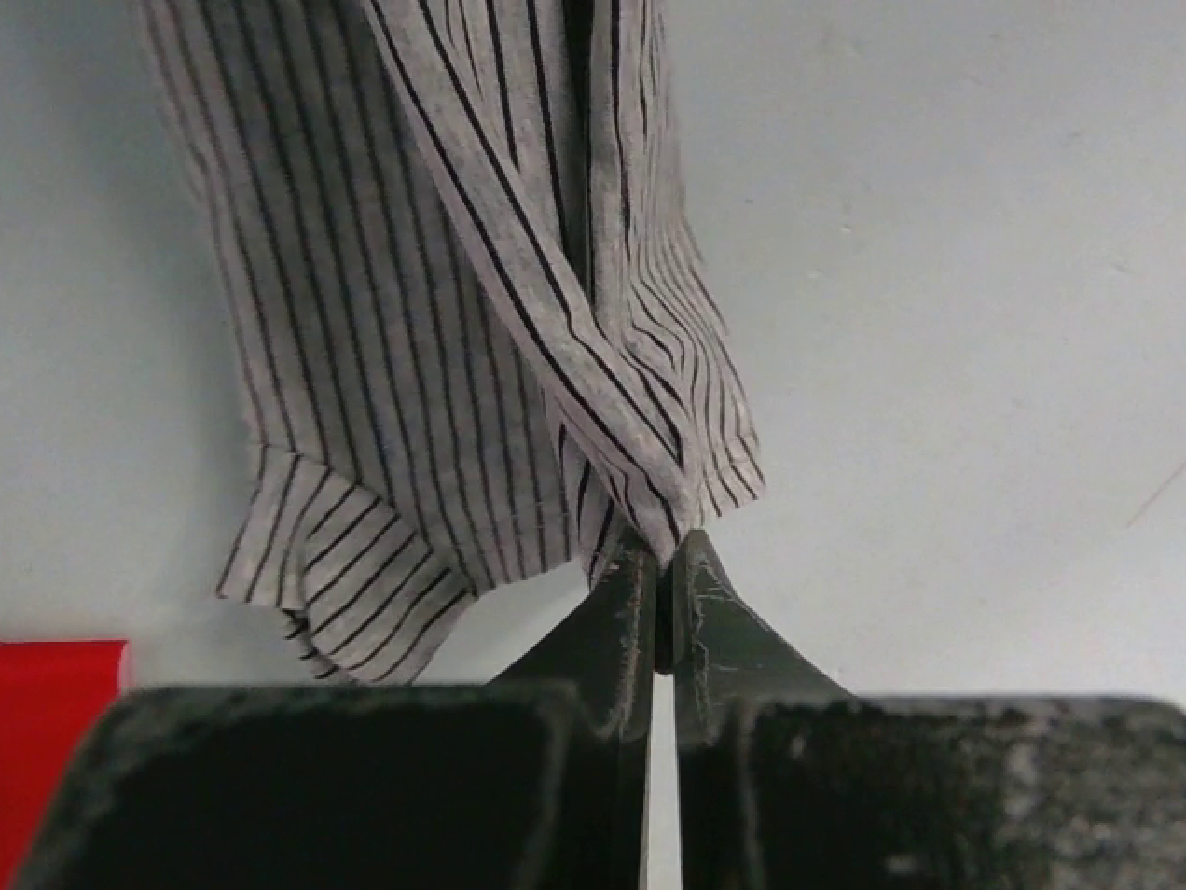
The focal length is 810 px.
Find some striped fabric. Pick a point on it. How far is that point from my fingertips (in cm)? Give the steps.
Where the fingertips would meet: pixel (670, 552), depth ~ 14.9 cm
Striped fabric: pixel (495, 396), depth ~ 18.9 cm
Forward = object depth - fingertip depth = 18.9 - 14.9 = 4.0 cm
Right of the fingertips ~ -4.2 cm
Down from the fingertips ~ -3.1 cm
Total distance = sqrt(forward**2 + right**2 + down**2) = sqrt(4.0**2 + (-4.2)**2 + (-3.1)**2) = 6.6 cm
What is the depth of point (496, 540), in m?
0.199
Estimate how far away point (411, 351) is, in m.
0.184
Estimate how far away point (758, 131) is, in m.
0.194
